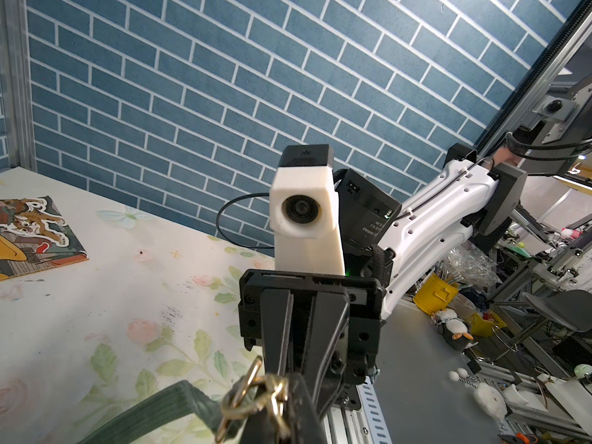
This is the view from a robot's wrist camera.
(1) Of the two, the surface at (149, 119) and the surface at (199, 367), which is closest to the camera?
Solution: Going with the surface at (199, 367).
(2) Let me know the depth of the surface at (202, 271).
Solution: Roughly 52.6 centimetres.
(3) Which is farther from the spot the photo was taken from, the picture book at (0, 237) or the surface at (422, 385)?
Solution: I'd go with the surface at (422, 385).
